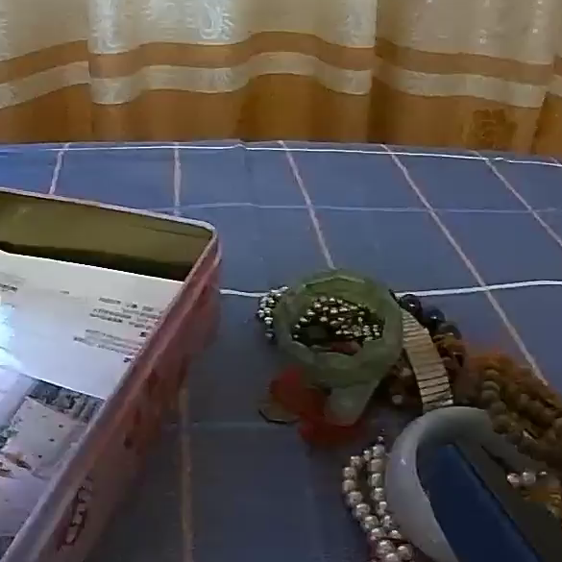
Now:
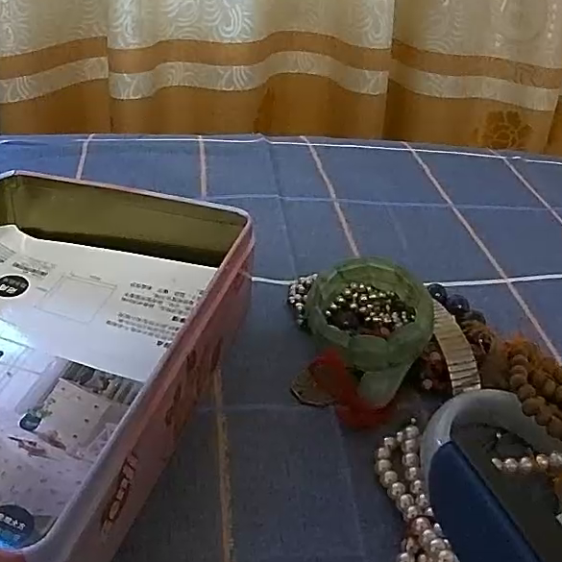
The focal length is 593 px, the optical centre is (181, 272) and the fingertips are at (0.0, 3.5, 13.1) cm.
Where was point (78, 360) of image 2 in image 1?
[44, 378]
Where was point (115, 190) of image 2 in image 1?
[81, 205]
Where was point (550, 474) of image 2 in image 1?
[523, 492]
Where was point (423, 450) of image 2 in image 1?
[388, 470]
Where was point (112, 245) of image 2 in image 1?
[82, 259]
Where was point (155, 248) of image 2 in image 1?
[123, 261]
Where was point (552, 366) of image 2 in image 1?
[528, 379]
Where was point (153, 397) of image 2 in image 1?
[112, 417]
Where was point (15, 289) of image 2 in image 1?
out of view
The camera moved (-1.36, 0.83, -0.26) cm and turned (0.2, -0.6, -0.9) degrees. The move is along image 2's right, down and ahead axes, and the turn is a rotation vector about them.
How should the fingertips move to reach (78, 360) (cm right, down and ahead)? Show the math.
In image 1: (44, 378)
Lens distortion: too large to triangulate
Depth ≈ 26.7 cm
Right of the camera ≈ -4.8 cm
Down from the camera ≈ 4.1 cm
From the fingertips = (right, down, depth) - fingertips = (-4.8, 4.1, 26.7) - (0.0, 3.5, 13.1) = (-4.8, 0.6, 13.6) cm
Would the fingertips close on that exact spot? no
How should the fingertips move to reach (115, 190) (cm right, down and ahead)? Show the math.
In image 1: (81, 205)
Lens distortion: small
Without the rotation = (81, 205) rotated by (-0.2, 0.6, 0.9) degrees = (88, 206)
Disparity in x = 88 - 115 = -27 px
Pixels from centre = 88 - 181 = -93 px
Depth = (focal length * move right - pixels from centre * move ahead) / disparity = (593 * (-1.36) - (-93) * (-0.26)) / (-27) = (-806.48 - 24.18) / (-27) = -830.66 / (-27) = 30.8 cm
Right of the camera = (x - centre x) * depth / focal length = (115 - 181) * 30.8 / 593 = -3.4 cm
Down from the camera = (y - centre y) * depth / focal length = (190 - 272) * 30.8 / 593 = -4.3 cm
From the fingertips = (right, down, depth) - fingertips = (-3.4, -4.3, 30.8) - (0.0, 3.5, 13.1) = (-3.4, -7.8, 17.7) cm
Would the fingertips close on that exact spot? no
